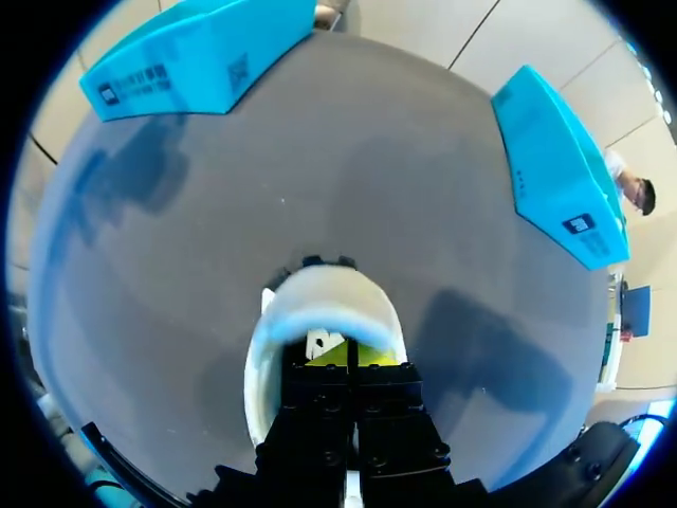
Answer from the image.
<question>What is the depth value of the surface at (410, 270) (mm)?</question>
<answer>203</answer>
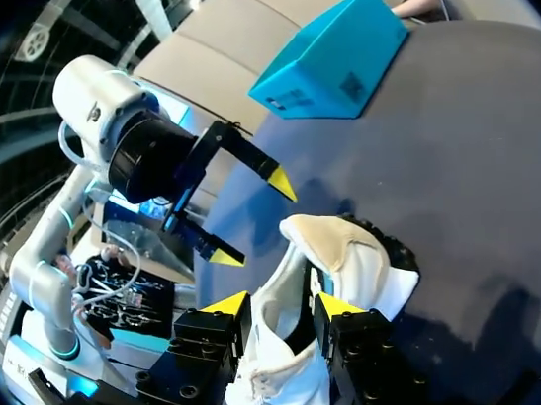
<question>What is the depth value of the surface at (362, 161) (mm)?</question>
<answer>267</answer>
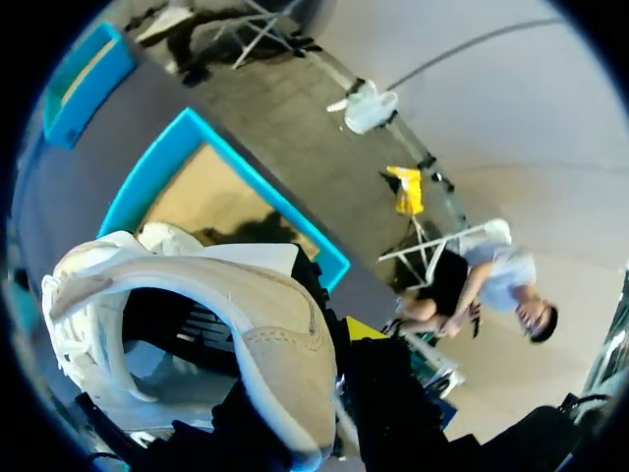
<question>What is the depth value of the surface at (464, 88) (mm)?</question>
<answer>703</answer>
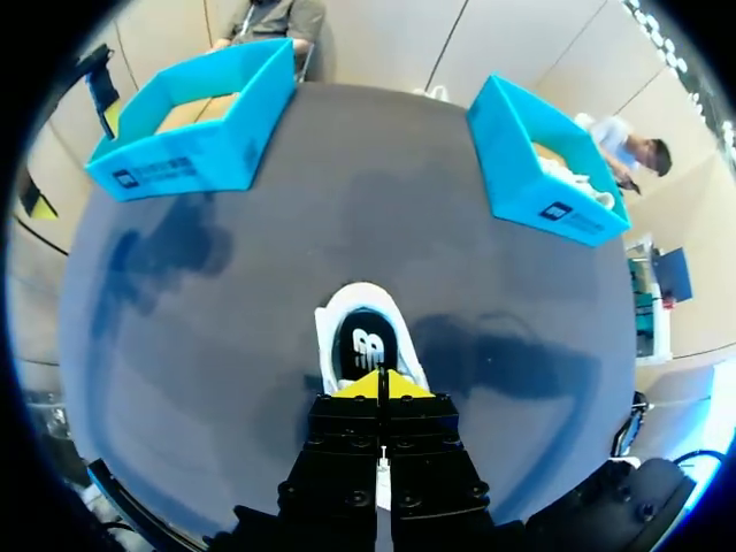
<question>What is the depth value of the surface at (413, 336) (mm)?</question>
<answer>312</answer>
